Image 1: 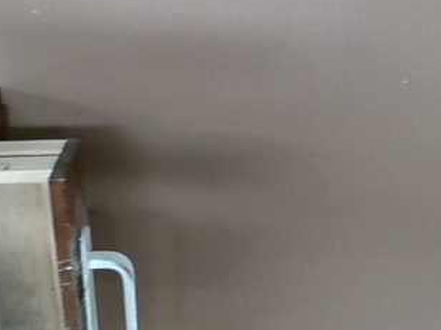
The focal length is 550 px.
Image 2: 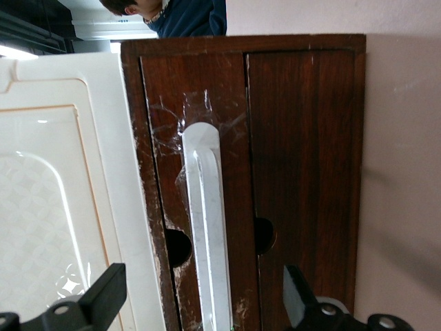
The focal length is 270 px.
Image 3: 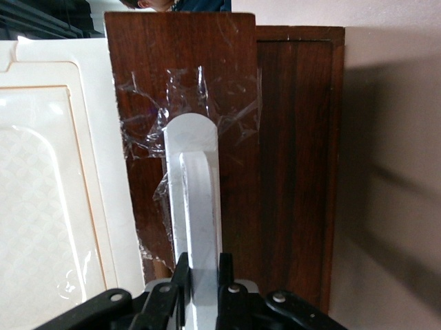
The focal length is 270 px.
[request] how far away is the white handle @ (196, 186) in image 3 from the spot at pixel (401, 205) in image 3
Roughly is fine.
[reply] Roughly 167 mm in a straight line.
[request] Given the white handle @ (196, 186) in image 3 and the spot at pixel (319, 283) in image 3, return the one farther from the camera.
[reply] The spot at pixel (319, 283) in image 3.
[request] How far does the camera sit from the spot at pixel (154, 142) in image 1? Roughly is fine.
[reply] The camera is 515 mm from the spot at pixel (154, 142) in image 1.
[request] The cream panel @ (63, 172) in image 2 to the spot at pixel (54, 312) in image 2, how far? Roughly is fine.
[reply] Approximately 144 mm.
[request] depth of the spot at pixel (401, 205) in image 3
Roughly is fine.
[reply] Close to 202 mm.
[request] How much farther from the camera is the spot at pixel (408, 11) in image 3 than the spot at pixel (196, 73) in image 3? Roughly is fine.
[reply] Around 35 mm deeper.
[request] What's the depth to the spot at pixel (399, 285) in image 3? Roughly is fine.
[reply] It's 213 mm away.
